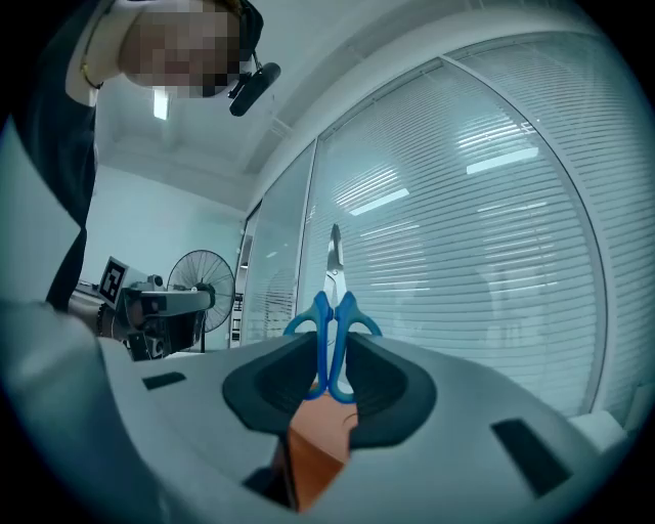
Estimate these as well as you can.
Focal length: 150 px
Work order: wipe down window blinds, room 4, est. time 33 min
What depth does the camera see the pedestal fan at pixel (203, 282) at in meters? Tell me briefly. Close to 1.169 m.
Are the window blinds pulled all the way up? No, they're down
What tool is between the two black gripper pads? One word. Scissors
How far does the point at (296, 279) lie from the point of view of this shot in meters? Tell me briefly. 0.799 m or so.
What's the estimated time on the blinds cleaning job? 33 min
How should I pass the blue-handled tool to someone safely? Blades closed, handles toward them
